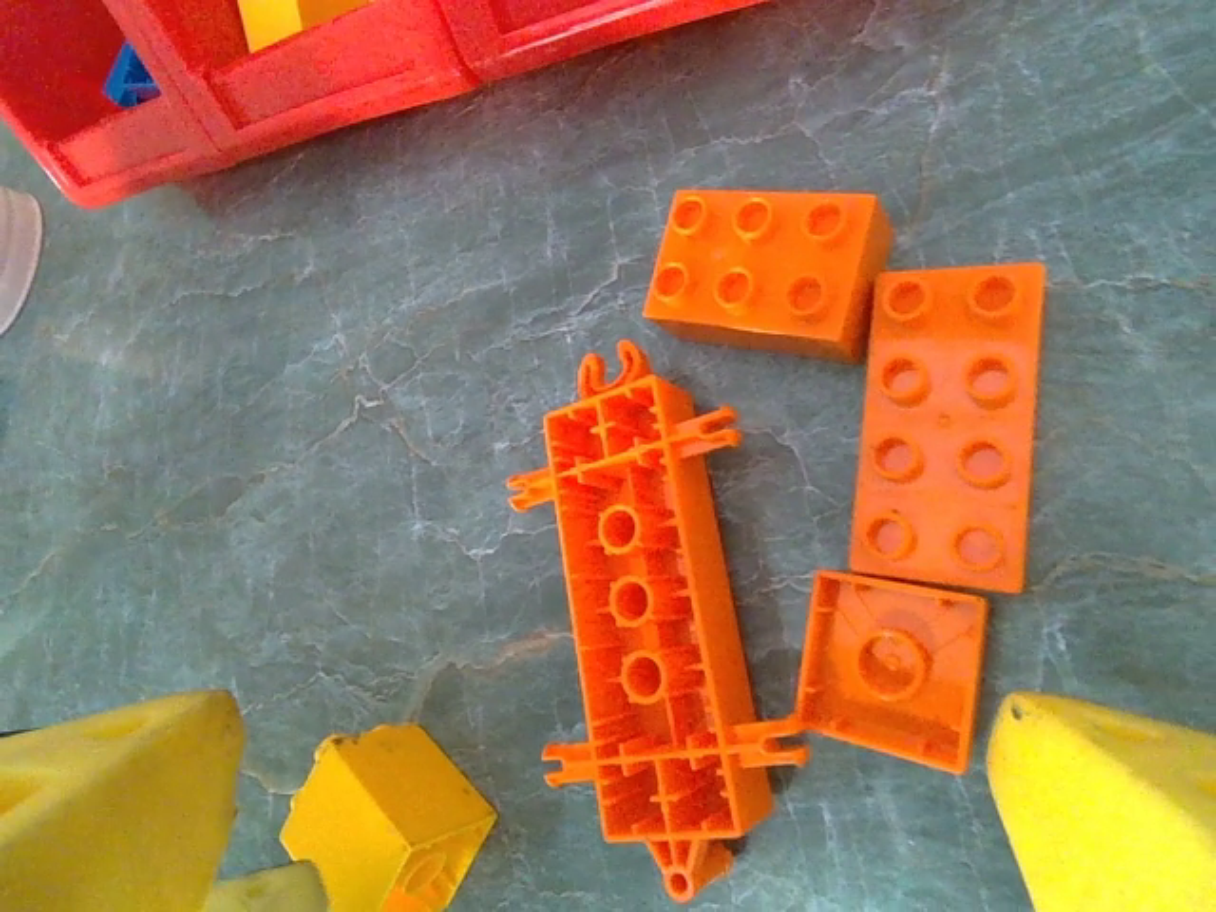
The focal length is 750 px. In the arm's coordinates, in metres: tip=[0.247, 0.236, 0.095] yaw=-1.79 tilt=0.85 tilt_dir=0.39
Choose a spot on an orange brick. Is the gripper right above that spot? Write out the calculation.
Orange brick: at (952, 379)
Spot straight below the gripper: (798, 685)
Error right in the picture: about 0.033 m
Error up in the picture: about 0.060 m
Picture right, in the arm's axes = (cos(yaw), sin(yaw)) = (cos(-1.79), sin(-1.79)) = (-0.217, -0.976)
Picture up, in the arm's axes = (-sin(yaw), cos(yaw)) = (0.976, -0.217)
Move = error right * picture right + error up * picture up = 0.033 * (-0.217, -0.976) + 0.060 * (0.976, -0.217) = (0.051, -0.045) m
Goal = tip + move = (0.247, 0.236) + (0.051, -0.045) = (0.298, 0.191) m
Distance to move = sqrt(0.051^2 + (-0.045)^2) = 0.068 m
Lined up (within 0.02 m)? 0.068 >= 0.02, so no
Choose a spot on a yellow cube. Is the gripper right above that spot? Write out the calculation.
Yellow cube: at (390, 821)
Spot straight below the gripper: (798, 685)
Error right in the picture: about -0.096 m
Error up in the picture: about -0.035 m
Picture right, in the arm's axes = (cos(yaw), sin(yaw)) = (cos(-1.79), sin(-1.79)) = (-0.217, -0.976)
Picture up, in the arm's axes = (-sin(yaw), cos(yaw)) = (0.976, -0.217)
Move = error right * picture right + error up * picture up = -0.096 * (-0.217, -0.976) + (-0.035) * (0.976, -0.217) = (-0.013, 0.101) m
Goal = tip + move = (0.247, 0.236) + (-0.013, 0.101) = (0.234, 0.337) m
Distance to move = sqrt((-0.013)^2 + 0.101^2) = 0.102 m
Lined up (within 0.02 m)? 0.102 >= 0.02, so no
